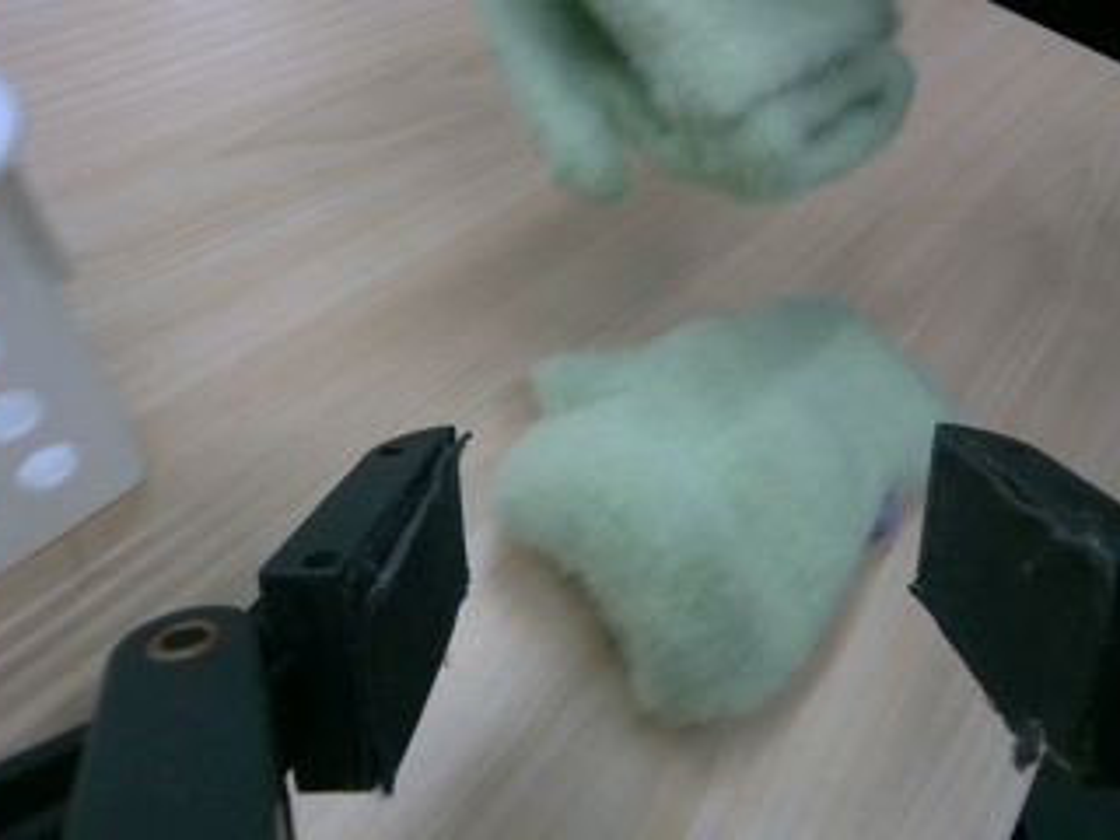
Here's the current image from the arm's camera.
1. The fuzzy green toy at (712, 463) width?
8.2 cm
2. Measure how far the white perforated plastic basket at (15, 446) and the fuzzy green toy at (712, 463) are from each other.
11.9 cm
